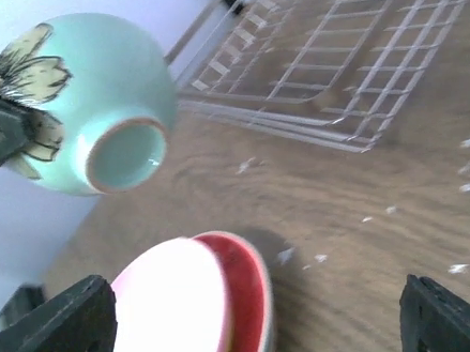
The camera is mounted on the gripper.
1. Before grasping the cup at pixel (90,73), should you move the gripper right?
no
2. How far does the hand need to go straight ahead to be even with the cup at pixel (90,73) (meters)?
0.142
